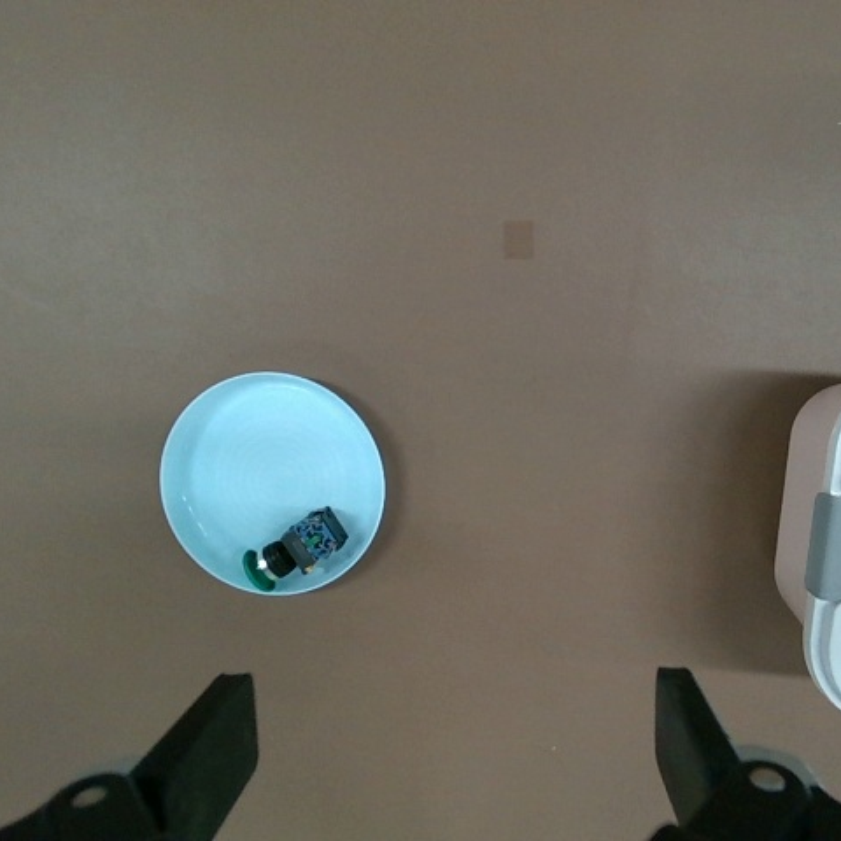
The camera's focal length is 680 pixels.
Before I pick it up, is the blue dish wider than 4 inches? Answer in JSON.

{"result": true}

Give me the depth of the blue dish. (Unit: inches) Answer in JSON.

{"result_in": 22.2}

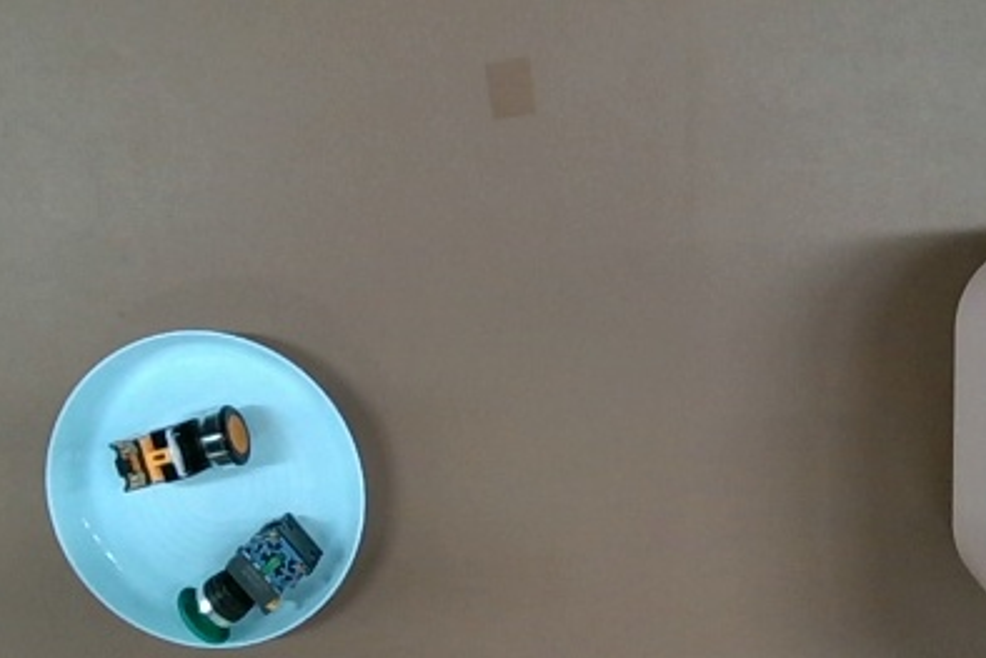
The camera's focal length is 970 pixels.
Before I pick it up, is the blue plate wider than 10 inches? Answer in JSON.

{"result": false}

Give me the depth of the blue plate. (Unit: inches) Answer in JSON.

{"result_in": 22.6}

